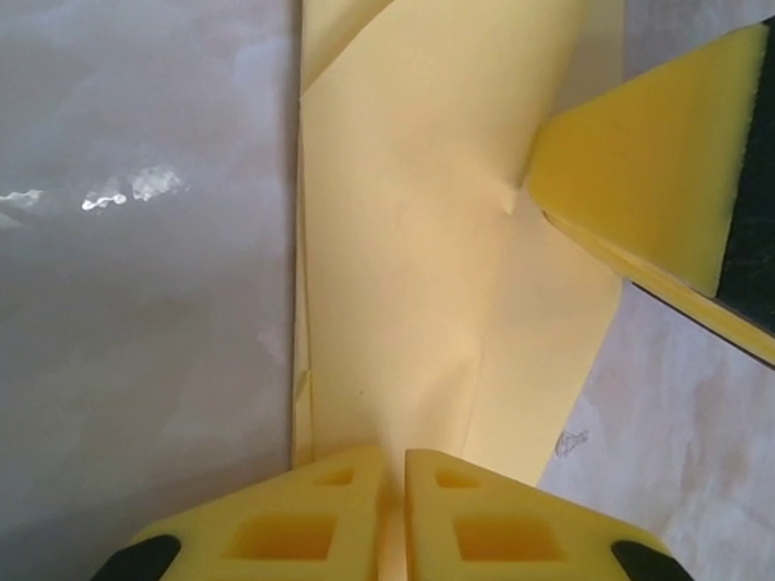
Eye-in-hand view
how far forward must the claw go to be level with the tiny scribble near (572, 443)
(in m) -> 0.039 m
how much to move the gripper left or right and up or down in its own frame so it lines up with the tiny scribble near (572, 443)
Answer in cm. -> right by 4.1 cm, then down by 3.0 cm
